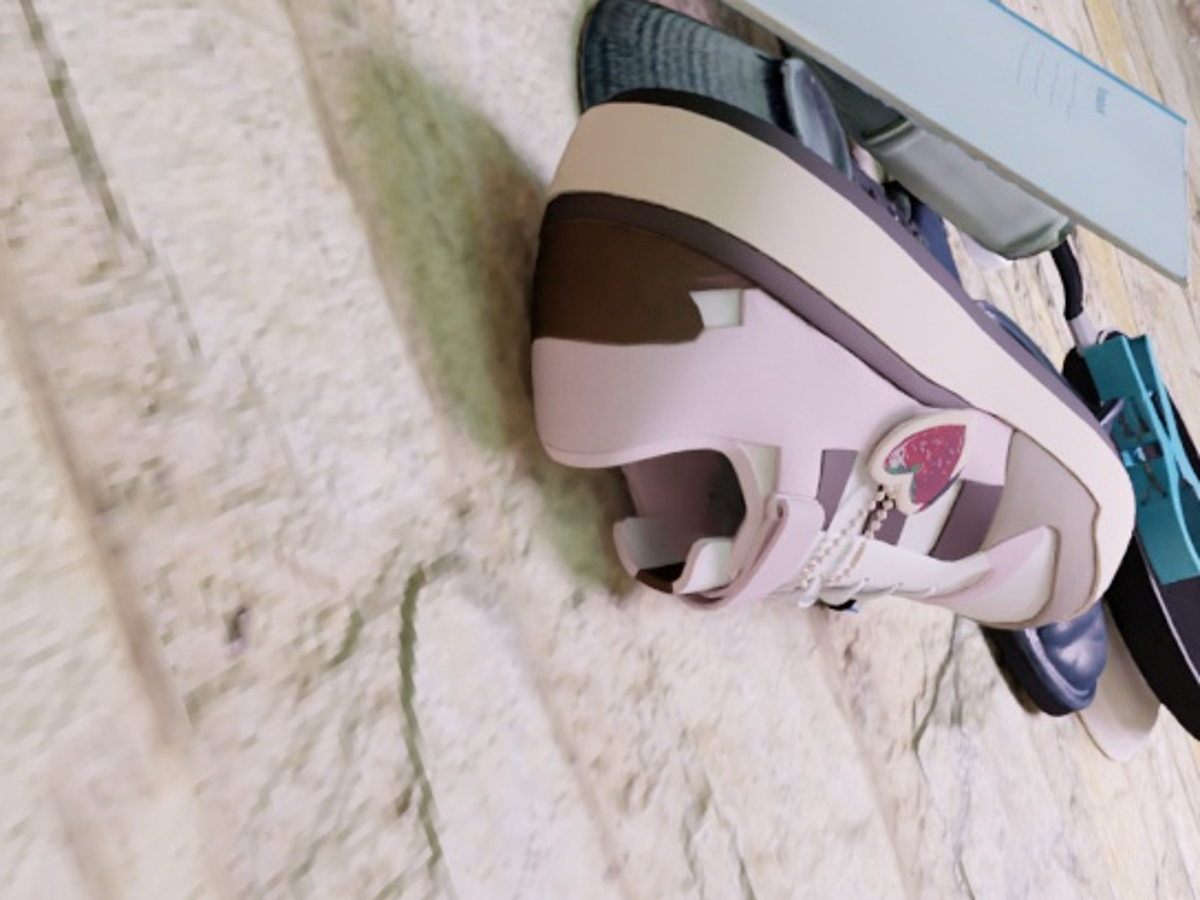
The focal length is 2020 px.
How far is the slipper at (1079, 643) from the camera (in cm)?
92.7
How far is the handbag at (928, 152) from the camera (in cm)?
89.1
